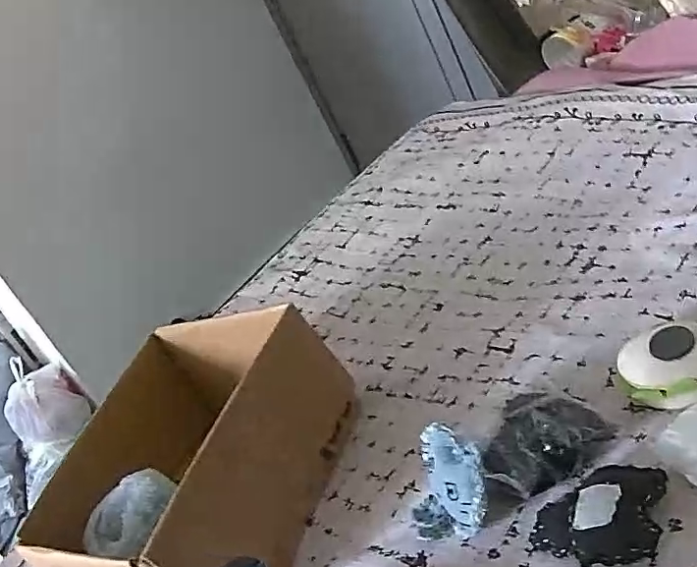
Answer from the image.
I'd like the distance from the camera to the point at (317, 282). Answer in millimeters. A rough figure will do.
709 mm
Say how much deeper the point at (388, 182) sits than the point at (347, 349). Answer in millimeters. A rough figure will do.
204 mm
distance camera the point at (421, 217)
Answer in millimeters. A rough figure will do.
708 mm
The point at (485, 84) and the point at (397, 301): which of them is farther from the lens?
The point at (485, 84)
